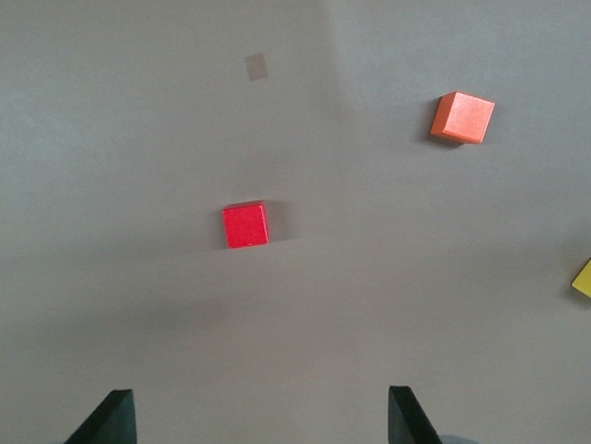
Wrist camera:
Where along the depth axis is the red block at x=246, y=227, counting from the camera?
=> ~52.0 cm
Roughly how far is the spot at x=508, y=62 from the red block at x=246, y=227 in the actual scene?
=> ~38.2 cm
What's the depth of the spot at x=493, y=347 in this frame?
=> ~59.8 cm
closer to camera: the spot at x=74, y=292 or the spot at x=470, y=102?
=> the spot at x=470, y=102
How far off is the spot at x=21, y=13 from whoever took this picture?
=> ~51.7 cm
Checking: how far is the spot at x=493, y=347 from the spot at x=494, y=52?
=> ~39.1 cm
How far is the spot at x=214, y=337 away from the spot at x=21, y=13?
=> ~47.1 cm
